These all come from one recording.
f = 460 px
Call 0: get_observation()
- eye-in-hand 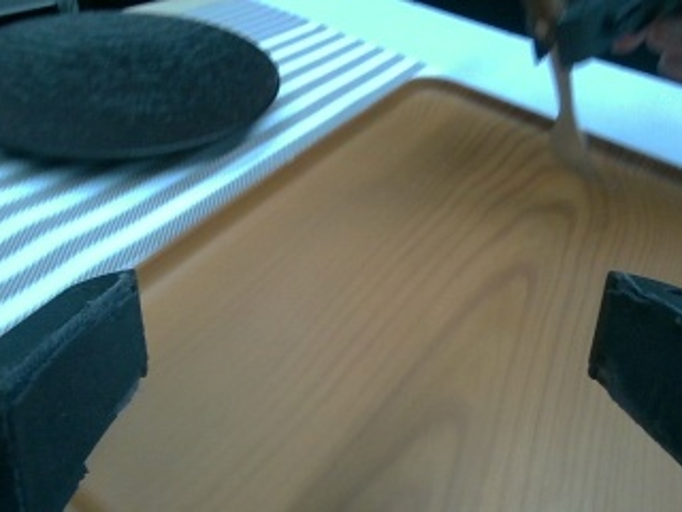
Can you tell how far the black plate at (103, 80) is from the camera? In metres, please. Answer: 0.319 meters from the camera.
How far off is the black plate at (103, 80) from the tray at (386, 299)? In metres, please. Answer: Straight line: 0.260 meters.
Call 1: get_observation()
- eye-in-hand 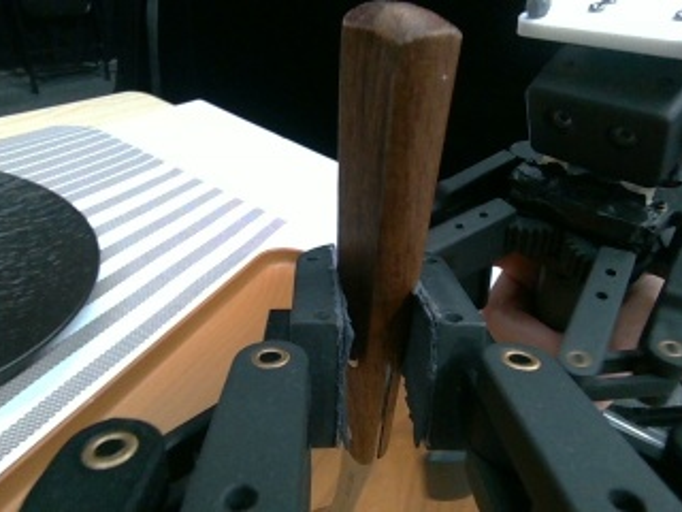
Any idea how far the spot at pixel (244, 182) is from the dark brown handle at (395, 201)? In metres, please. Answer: I get 0.391 meters.
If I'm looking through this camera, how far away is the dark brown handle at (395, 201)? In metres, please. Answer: Depth: 0.079 meters.
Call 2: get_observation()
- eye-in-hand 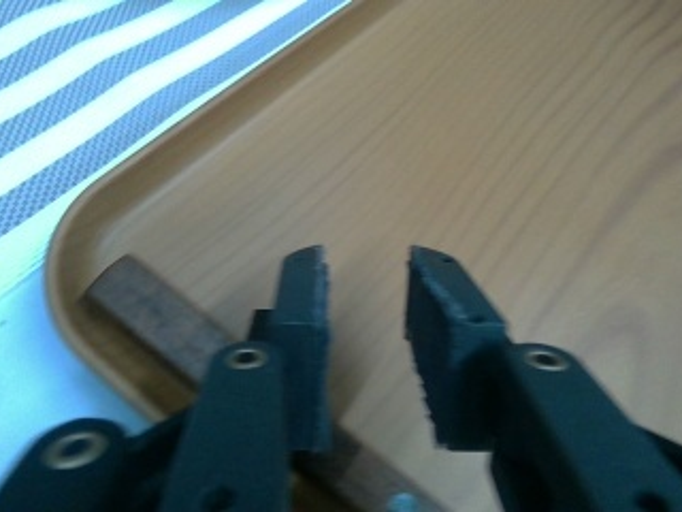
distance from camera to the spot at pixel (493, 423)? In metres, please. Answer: 0.074 meters or so.
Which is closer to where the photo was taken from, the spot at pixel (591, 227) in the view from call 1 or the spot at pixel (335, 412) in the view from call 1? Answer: The spot at pixel (335, 412) in the view from call 1 is in front.
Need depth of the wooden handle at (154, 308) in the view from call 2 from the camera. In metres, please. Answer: 0.108 meters or so.
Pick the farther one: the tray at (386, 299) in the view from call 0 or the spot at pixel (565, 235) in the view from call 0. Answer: The spot at pixel (565, 235) in the view from call 0 sits farther back.
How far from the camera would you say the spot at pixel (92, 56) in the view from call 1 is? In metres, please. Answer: 2.317 meters.
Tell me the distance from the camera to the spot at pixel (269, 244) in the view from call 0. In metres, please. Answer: About 0.232 meters from the camera.
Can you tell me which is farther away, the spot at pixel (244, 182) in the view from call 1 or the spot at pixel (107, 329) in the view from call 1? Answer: The spot at pixel (244, 182) in the view from call 1 is further away.
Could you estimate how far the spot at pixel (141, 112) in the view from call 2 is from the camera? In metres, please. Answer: Estimated at 0.151 meters.
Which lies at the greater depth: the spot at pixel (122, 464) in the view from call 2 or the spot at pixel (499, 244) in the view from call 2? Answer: The spot at pixel (499, 244) in the view from call 2 is the more distant one.
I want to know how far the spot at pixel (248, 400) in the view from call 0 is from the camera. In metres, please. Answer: Close to 0.172 meters.
